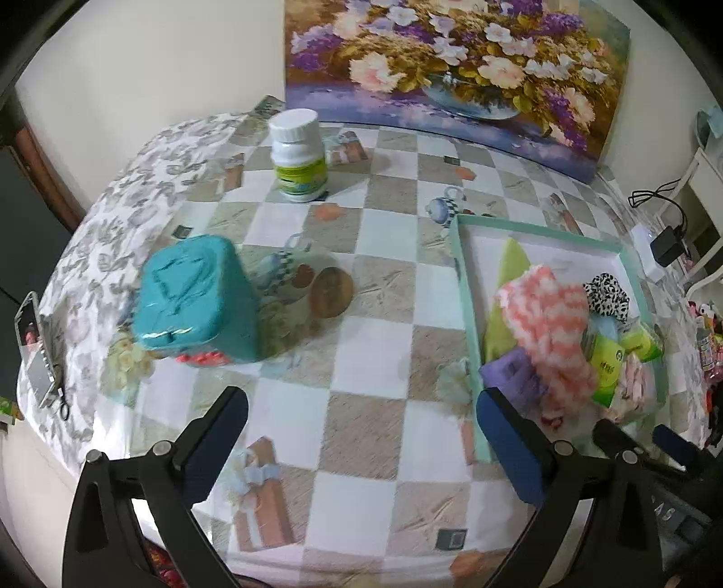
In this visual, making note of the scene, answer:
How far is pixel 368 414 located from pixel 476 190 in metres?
0.306

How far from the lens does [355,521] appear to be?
0.167m

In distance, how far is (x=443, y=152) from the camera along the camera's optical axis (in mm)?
358

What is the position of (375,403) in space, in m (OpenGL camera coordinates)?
(0.012, -0.074, -0.213)

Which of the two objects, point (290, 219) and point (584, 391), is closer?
point (584, 391)

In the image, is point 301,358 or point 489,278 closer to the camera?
point 301,358

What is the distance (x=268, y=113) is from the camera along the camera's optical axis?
1.349 ft

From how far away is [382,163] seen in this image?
342 mm

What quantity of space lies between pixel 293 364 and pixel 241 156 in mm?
336

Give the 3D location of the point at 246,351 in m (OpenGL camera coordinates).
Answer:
(-0.088, -0.032, -0.201)

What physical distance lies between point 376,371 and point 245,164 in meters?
0.342

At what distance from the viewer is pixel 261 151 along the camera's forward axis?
0.359m

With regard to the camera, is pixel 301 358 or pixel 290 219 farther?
pixel 290 219

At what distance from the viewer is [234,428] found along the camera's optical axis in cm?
9.2

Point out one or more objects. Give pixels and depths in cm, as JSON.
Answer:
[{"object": "teal pouch", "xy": [193, 298], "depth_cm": 15.1}]

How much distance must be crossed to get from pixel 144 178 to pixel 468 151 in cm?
57.4

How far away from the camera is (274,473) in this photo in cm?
18.4

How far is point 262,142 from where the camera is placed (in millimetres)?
371
